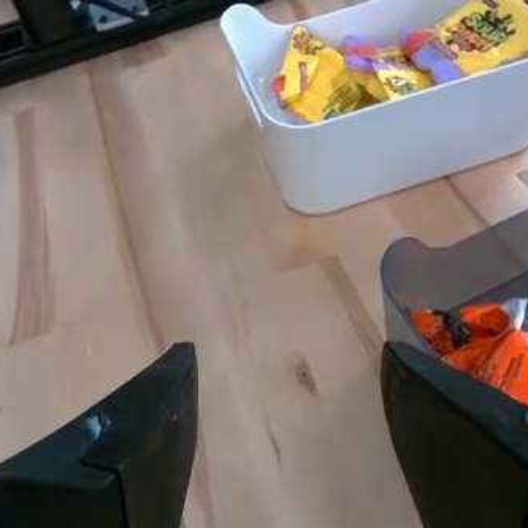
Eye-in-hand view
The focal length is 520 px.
Input: The white bin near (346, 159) is the target. How far do I shift sideways and vertically to align? Answer in m. No need to be exact.
Output: 0.04 right, 0.02 up
Input: What is the projected distance from the fingertips to the white bin along the approach direction? Answer in m. No need to be exact.
Output: 0.21
Input: How far left/right must the TCP travel to sit in line with the yellow packet near (495, 30)? Answer in m. No need to be exact.
Output: 0.14 right
